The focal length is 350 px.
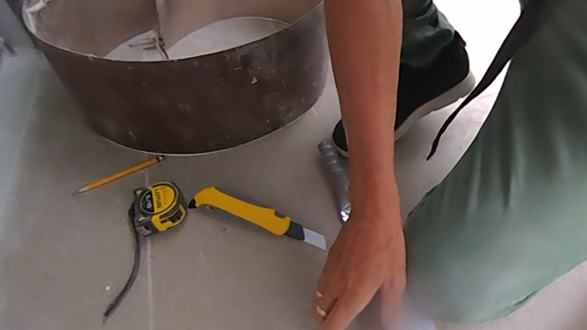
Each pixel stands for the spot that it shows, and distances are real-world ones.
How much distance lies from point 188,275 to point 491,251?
354 millimetres

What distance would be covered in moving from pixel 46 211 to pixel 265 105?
360 millimetres

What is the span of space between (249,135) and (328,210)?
18.7 centimetres

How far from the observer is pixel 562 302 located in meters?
0.423

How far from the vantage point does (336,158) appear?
1.766 ft

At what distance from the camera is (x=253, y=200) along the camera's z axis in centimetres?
51.6

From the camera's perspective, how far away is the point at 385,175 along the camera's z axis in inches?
13.73

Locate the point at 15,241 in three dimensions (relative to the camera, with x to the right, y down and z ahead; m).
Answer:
(-0.382, 0.106, 0.487)

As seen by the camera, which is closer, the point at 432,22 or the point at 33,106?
the point at 432,22

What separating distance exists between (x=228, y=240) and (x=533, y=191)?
14.24 inches

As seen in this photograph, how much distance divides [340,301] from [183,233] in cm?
25.3

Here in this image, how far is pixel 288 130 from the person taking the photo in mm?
626

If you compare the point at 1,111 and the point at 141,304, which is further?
the point at 1,111

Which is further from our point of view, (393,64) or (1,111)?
(1,111)

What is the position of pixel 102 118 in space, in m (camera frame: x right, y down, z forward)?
(-0.303, -0.074, 0.559)

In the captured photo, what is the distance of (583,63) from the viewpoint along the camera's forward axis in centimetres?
31.6

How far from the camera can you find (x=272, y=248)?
0.481 metres

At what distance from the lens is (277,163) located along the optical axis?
57.9 cm

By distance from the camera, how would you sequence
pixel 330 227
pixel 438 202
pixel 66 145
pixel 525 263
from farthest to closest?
pixel 66 145, pixel 330 227, pixel 438 202, pixel 525 263

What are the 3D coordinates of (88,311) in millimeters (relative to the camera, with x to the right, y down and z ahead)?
(-251, 179, 432)

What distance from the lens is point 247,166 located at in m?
0.569

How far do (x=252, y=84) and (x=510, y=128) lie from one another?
33.0cm

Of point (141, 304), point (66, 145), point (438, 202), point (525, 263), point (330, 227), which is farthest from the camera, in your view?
point (66, 145)
